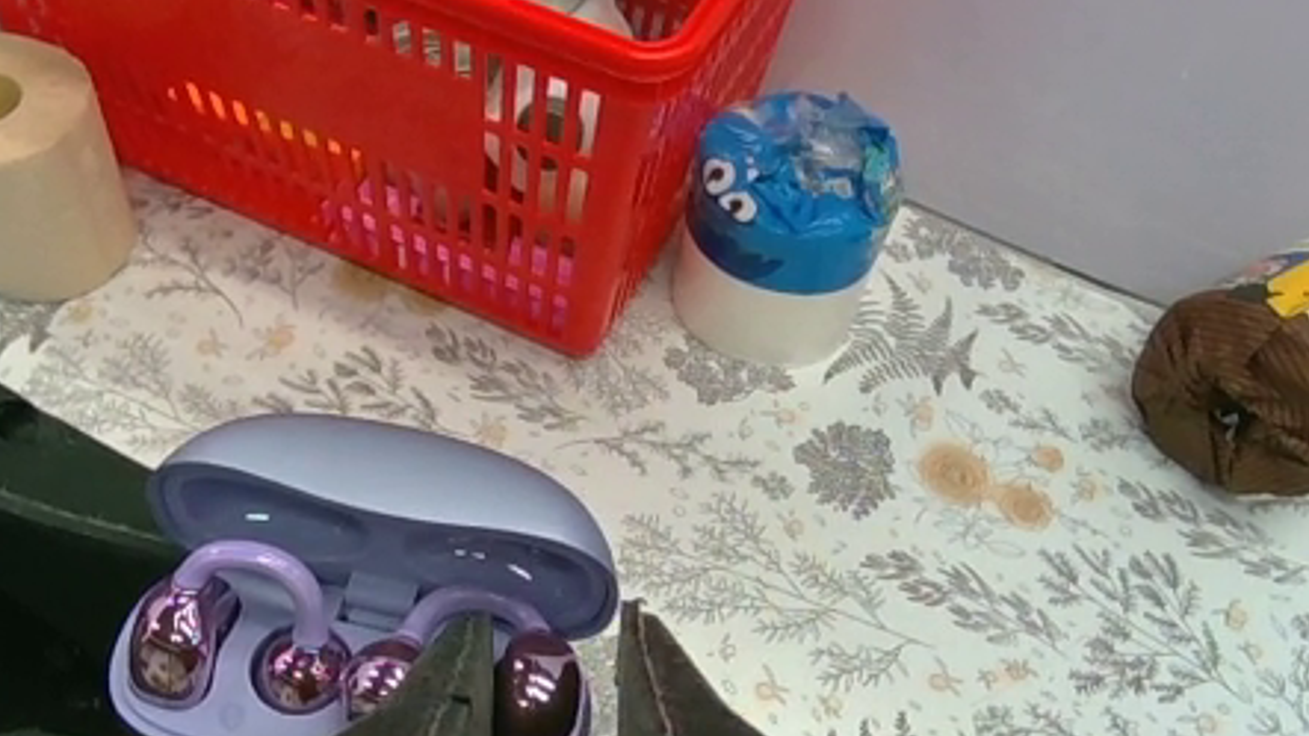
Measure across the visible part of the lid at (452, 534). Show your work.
Actual span ≈ 5.8 cm
Edges: (162, 462), (612, 575)
Span in pixels = √((612 − 162)² + (575 − 462)²) = 464 px
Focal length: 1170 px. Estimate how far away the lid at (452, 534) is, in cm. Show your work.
Depth = focal length × actual span / span in pixels = 1170 × 5.8 / 464 = 14.6 cm
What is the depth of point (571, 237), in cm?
57.1
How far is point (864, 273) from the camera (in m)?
0.63
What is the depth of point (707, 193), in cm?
60.7
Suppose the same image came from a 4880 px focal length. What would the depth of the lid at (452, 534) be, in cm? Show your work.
Depth = focal length × actual span / span in pixels = 4880 × 5.8 / 464 = 61.0 cm
